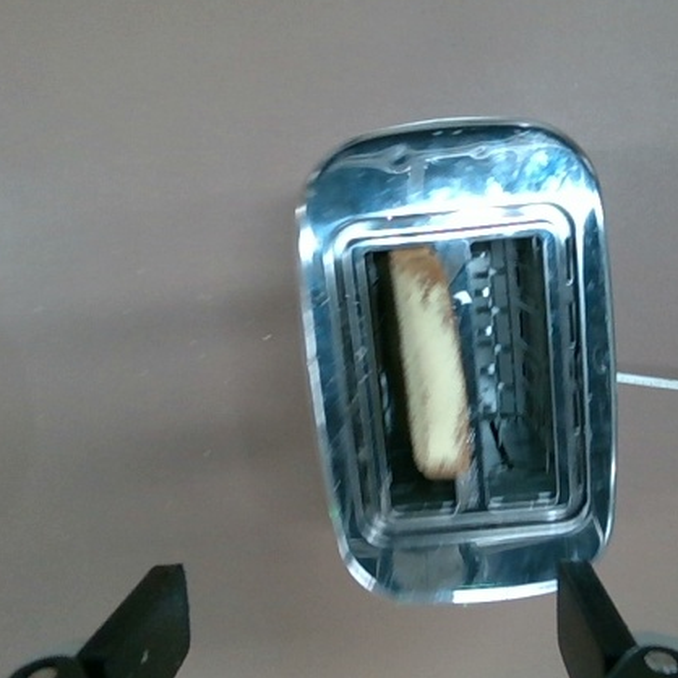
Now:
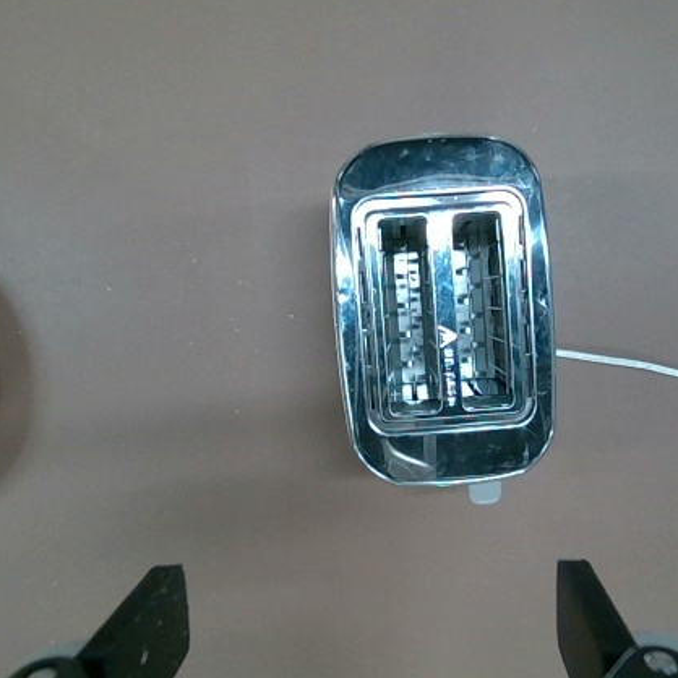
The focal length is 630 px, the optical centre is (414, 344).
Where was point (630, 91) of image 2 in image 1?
out of view
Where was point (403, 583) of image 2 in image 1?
[414, 643]
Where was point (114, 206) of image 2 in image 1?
[33, 204]
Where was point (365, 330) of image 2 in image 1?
[351, 405]
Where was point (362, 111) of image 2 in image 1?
[346, 66]
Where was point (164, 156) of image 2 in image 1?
[91, 136]
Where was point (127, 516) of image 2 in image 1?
[86, 575]
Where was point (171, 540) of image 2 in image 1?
hidden
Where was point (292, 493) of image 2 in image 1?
[280, 547]
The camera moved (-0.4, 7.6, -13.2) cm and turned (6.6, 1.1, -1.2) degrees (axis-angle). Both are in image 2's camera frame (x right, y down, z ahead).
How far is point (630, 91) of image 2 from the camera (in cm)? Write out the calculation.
Same point in image 1: out of view, so can't triangulate
Depth by eye ≈ 60.5 cm
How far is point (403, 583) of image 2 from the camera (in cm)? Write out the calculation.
Same point in image 1: (414, 643)
Lens distortion: small
Corrected for the turn = (414, 643) rotated by (-6.6, -1.1, 1.2) degrees = (394, 737)
Parallax in y = 737 - 583 = 154 px
Pixels from centre = 737 - 344 = 393 px
Depth = (focal length · move down - pixels from centre · move ahead) / parallax = (630 · 7.6 - 393 · (-13.2)) / 154 = (4788 - (-5187.6)) / 154 = 9975.6 / 154 = 64.8 cm
